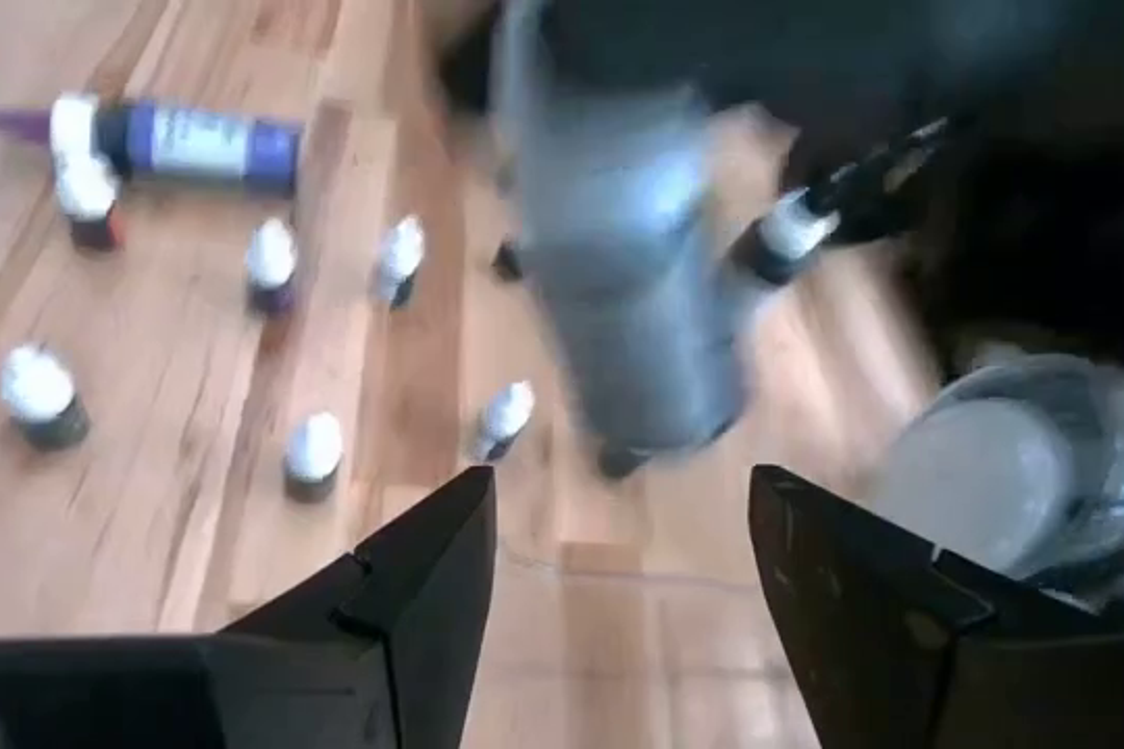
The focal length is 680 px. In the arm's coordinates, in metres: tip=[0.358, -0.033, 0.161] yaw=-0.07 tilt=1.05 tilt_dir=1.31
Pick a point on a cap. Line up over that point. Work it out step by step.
Cap: pixel (975, 479)
Where the gripper would land: (444, 714)
Error right in the picture ≈ 0.215 m
Error up in the picture ≈ 0.097 m
Picture right, in the arm's axes = (cos(yaw), sin(yaw)) = (cos(-0.07), sin(-0.07)) = (0.998, -0.070)
Picture up, in the arm's axes = (-sin(yaw), cos(yaw)) = (0.070, 0.998)
Move = error right × picture right + error up × picture up = 0.215 × (0.998, -0.070) + 0.097 × (0.070, 0.998) = (0.221, 0.082) m
Goal = tip + move = (0.358, -0.033) + (0.221, 0.082) = (0.579, 0.049) m
Length of the move = √(0.221² + 0.082²) = 0.236 m
Lined up before the move (within 0.02 m)? 0.236 ≥ 0.02, so no
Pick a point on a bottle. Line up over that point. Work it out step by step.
Bottle: pixel (161, 138)
Where the gripper would land: (444, 714)
Error right in the picture ≈ -0.157 m
Error up in the picture ≈ 0.209 m
Picture right, in the arm's axes = (cos(yaw), sin(yaw)) = (cos(-0.07), sin(-0.07)) = (0.998, -0.070)
Picture up, in the arm's axes = (-sin(yaw), cos(yaw)) = (0.070, 0.998)
Move = error right × picture right + error up × picture up = -0.157 × (0.998, -0.070) + 0.209 × (0.070, 0.998) = (-0.142, 0.220) m
Goal = tip + move = (0.358, -0.033) + (-0.142, 0.220) = (0.216, 0.187) m
Length of the move = √((-0.142)² + 0.220²) = 0.262 m
Lined up before the move (within 0.02 m)? 0.262 ≥ 0.02, so no
